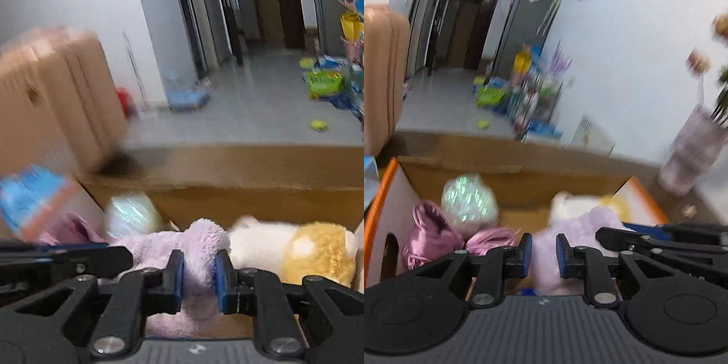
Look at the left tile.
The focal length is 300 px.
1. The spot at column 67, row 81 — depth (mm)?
392 mm
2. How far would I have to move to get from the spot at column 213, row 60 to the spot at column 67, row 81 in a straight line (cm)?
363.8 cm
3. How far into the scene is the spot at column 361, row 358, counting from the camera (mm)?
45 mm
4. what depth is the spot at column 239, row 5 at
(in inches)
149.8 in
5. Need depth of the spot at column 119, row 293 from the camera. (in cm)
8.1 cm
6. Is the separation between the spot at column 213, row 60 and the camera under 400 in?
yes
